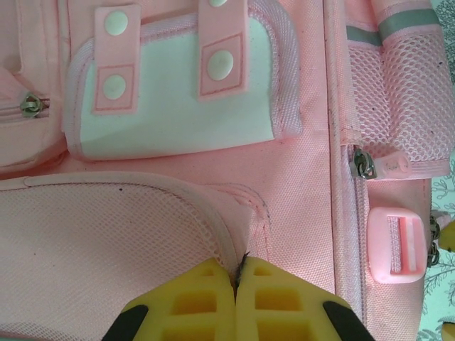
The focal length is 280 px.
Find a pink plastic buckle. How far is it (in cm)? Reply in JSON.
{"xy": [413, 243], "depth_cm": 12.9}
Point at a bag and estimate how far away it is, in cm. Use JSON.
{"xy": [220, 122], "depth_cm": 12.4}
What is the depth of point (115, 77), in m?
0.135
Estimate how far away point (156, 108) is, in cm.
13.2
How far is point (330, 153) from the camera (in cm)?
12.2
